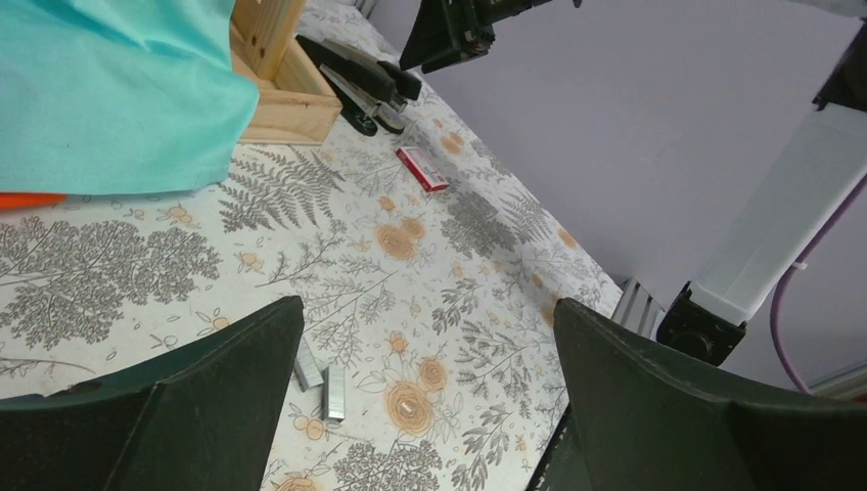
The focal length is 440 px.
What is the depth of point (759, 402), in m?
0.06
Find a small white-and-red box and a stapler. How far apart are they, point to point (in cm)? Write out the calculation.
Small white-and-red box: pixel (410, 153), depth: about 56.2 cm
Stapler: pixel (374, 87), depth: about 51.7 cm
Difference in the image plane: about 8.0 cm
Depth difference = 56.2 - 51.7 = 4.5 cm
Total distance = sqrt(difference in the image plane^2 + depth difference^2) = sqrt(8.0^2 + 4.5^2) = 9.2 cm
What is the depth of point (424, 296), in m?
0.42
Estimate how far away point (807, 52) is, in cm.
57.9
